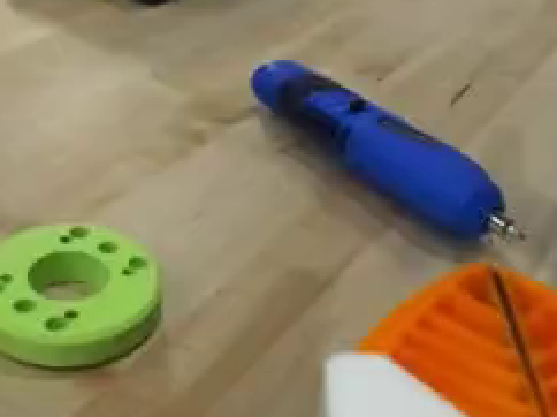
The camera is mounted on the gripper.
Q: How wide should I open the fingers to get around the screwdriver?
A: approximately 42 millimeters
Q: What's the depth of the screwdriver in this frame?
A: approximately 503 millimeters
